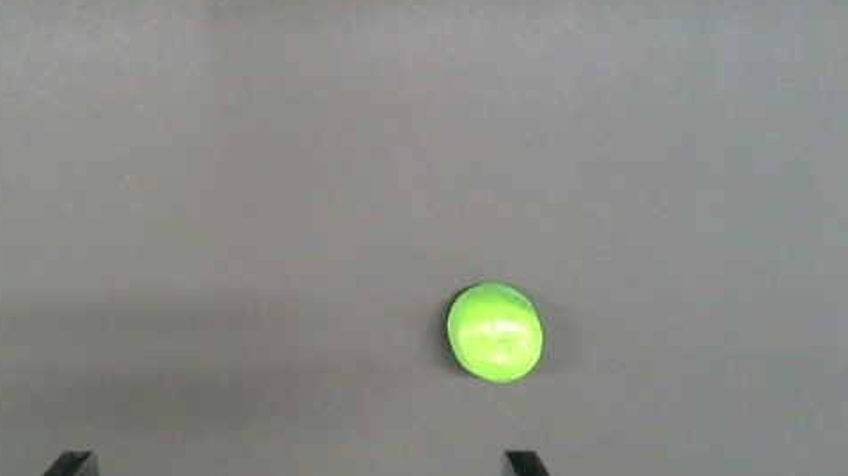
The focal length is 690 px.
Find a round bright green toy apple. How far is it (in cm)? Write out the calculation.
Position in the image: (494, 324)
Edge pixels: (495, 284), (495, 381)
Span in pixels = 381 - 284 = 97 px
Real span ~ 7.9 cm
Depth = focal length * real span / span in pixels = 690 * 7.9 / 97 = 56.2 cm
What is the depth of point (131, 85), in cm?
57.4
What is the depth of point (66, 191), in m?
0.592
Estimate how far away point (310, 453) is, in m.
0.629
